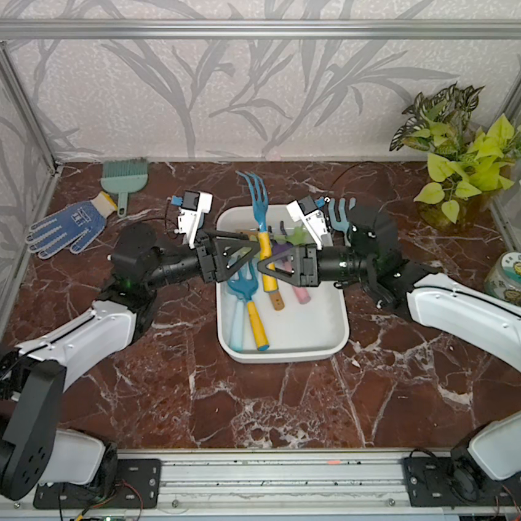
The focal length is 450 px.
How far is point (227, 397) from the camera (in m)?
0.843
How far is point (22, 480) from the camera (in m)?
0.431
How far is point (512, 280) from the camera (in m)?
0.916
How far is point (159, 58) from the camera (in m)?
1.039
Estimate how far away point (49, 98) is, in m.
1.116
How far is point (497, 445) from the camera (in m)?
0.596
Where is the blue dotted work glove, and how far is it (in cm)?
(82, 221), 109.9 cm
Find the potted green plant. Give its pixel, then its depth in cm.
(469, 162), 90.2 cm
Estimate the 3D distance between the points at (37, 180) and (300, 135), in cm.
71.6
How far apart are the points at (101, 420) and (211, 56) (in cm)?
78.0
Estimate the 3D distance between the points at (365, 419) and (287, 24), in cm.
79.7
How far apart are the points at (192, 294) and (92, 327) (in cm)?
42.1
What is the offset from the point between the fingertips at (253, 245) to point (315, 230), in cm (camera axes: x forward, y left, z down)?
-2.2, -10.0, -2.6
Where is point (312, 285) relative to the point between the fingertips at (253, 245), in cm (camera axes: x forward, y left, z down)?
-6.8, -8.9, 5.3
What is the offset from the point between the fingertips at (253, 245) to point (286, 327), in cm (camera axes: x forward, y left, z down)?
16.6, -7.1, 18.5
